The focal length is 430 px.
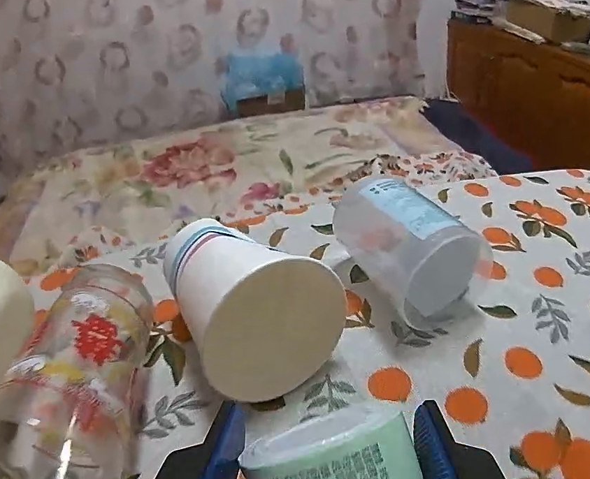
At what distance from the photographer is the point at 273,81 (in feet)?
6.159

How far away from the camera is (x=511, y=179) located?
1.154ft

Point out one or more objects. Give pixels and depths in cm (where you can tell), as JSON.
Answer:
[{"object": "clear printed glass", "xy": [80, 382]}, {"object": "clear plastic cup", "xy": [412, 253]}, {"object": "white paper cup", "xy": [255, 312], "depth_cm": 16.7}]

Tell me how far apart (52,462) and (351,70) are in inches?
82.76

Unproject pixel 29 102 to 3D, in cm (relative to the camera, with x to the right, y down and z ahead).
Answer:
(-127.9, -70.6, 171.6)

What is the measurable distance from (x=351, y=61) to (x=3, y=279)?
202.8cm

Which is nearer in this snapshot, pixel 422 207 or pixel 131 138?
pixel 422 207

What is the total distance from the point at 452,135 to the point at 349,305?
1067 millimetres

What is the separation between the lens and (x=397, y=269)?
20.1 centimetres

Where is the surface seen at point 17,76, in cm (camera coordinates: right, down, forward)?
(-131.7, -82.5, 163.3)

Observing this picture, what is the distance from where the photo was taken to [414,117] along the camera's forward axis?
4.195 ft

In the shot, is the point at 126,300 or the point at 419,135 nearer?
the point at 126,300

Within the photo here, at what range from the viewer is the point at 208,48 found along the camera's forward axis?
1.848 metres

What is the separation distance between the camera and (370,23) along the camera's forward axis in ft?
6.175

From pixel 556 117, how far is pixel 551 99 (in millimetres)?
78

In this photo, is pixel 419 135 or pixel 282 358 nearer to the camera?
pixel 282 358

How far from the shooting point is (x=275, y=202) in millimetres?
900

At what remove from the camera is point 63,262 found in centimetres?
73.8
